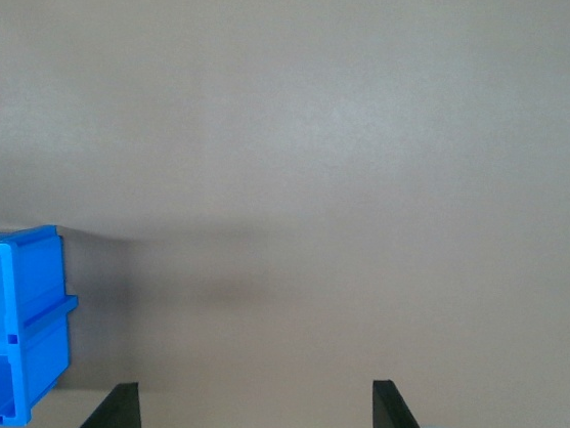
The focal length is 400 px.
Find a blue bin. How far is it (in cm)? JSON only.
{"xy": [12, 305], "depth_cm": 48.3}
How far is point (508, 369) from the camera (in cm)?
66.7
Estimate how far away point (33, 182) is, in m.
0.61
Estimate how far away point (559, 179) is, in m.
0.61
